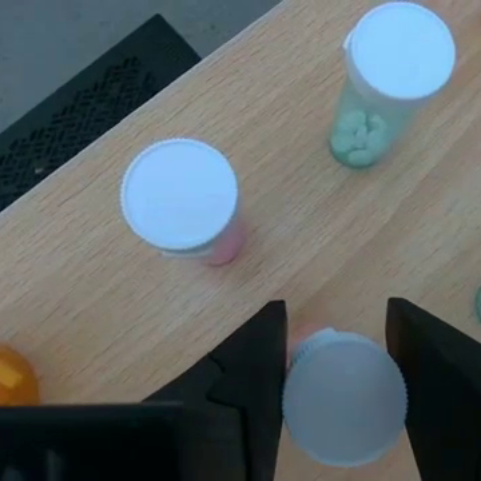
Input: If the image is covered over from the top downward, is the white cap at pixel (179, 185) hidden before the bottle at pixel (400, 42)?
Output: no
Input: If objects in the photo were listed from top to bottom, which of the white cap at pixel (179, 185) or the bottle at pixel (400, 42) would come later?
Output: the white cap
